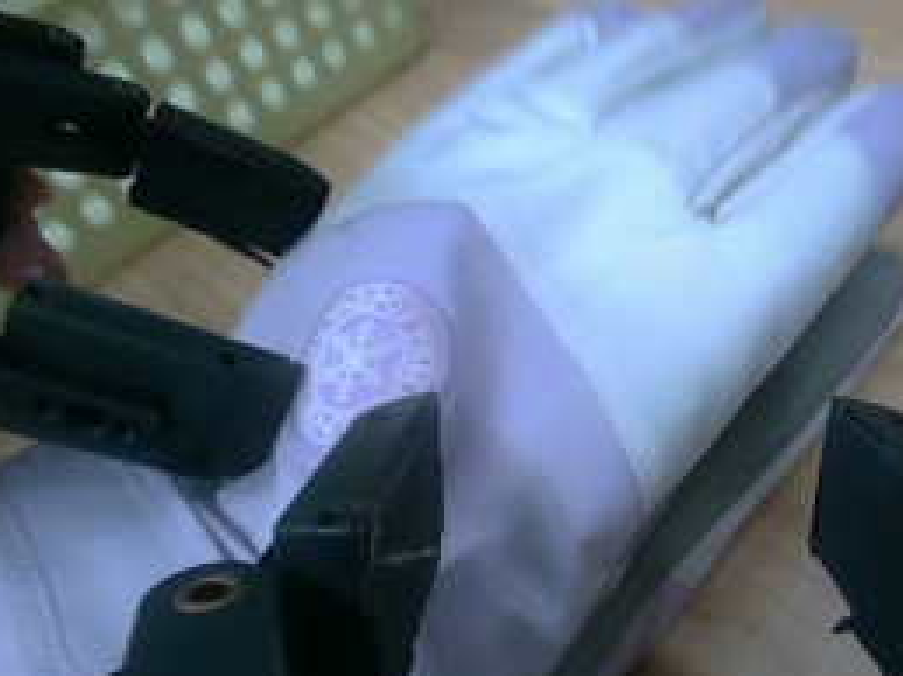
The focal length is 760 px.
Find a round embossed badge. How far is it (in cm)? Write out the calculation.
Location: (379, 355)
Edge pixels: (308, 386), (440, 314)
Span in pixels = sqrt((440 - 308)^2 + (386 - 314)^2) = 150 px
Actual span: about 2.1 cm
Depth = focal length * actual span / span in pixels = 760 * 2.1 / 150 = 10.6 cm
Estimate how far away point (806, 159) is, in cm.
13.3
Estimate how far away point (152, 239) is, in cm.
26.9
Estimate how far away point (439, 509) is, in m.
0.090
